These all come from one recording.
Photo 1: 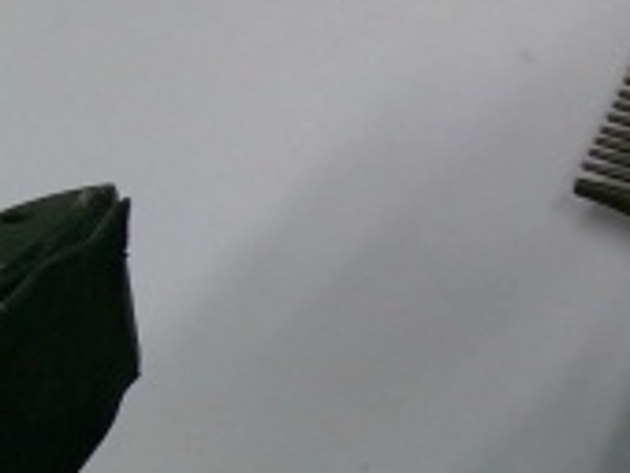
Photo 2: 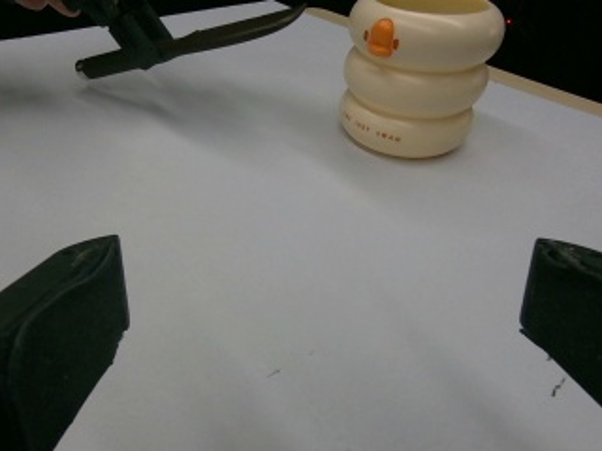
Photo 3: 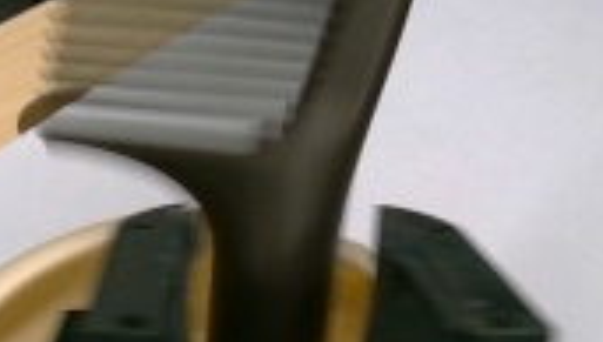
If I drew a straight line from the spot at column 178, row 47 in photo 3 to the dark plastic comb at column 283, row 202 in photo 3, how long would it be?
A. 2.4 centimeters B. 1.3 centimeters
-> A
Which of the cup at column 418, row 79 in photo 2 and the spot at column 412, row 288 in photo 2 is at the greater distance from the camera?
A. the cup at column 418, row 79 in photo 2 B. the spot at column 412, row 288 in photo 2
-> A
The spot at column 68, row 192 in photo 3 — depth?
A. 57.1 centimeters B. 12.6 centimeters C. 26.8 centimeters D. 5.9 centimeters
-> C
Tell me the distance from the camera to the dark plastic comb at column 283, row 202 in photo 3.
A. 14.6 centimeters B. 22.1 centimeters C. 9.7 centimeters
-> C
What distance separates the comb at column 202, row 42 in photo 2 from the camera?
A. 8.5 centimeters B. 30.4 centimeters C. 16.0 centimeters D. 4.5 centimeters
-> B
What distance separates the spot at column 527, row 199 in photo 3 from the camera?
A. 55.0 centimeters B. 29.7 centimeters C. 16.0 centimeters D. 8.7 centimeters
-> B
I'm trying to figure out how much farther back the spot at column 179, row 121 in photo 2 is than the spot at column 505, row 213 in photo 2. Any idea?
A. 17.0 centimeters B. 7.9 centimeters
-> B
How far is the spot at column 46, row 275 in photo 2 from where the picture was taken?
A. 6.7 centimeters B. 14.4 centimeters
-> A
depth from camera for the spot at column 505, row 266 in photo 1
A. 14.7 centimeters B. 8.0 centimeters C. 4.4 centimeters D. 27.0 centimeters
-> A
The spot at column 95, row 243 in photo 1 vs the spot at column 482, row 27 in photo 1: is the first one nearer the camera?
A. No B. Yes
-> B
